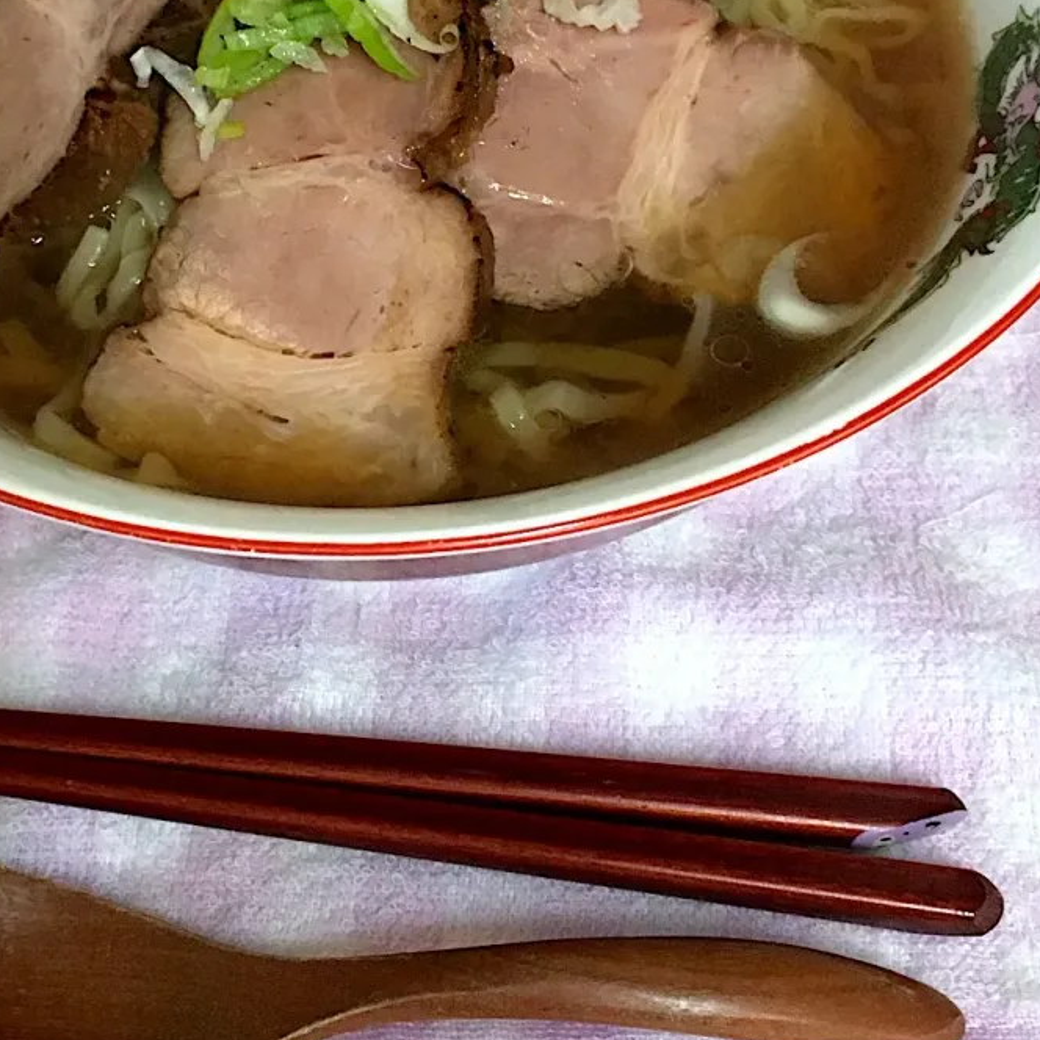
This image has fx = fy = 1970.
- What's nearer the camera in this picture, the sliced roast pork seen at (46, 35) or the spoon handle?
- the spoon handle
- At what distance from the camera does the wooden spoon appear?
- 10.9 inches
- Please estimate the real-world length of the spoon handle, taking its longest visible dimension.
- 3.5 inches
